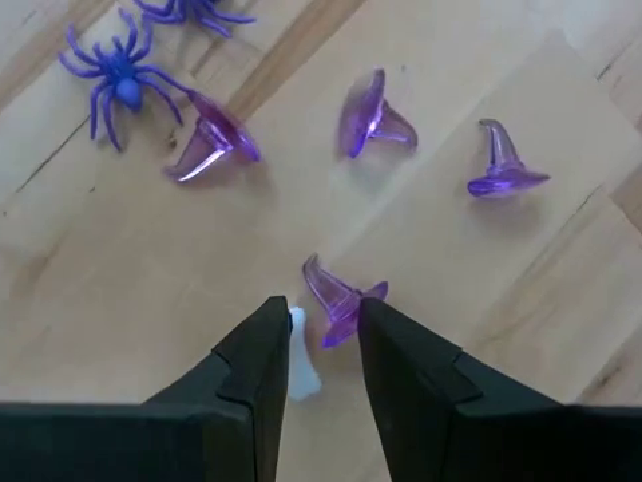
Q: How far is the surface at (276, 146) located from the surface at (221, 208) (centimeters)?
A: Roughly 2.2 cm.
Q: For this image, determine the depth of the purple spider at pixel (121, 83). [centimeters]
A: Close to 10.3 cm.
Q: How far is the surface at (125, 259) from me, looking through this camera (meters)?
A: The camera is 0.108 m from the surface at (125, 259).
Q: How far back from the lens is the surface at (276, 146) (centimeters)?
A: About 11.6 cm.
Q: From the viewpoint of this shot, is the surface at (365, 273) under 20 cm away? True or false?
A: true
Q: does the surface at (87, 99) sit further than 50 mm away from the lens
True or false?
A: true
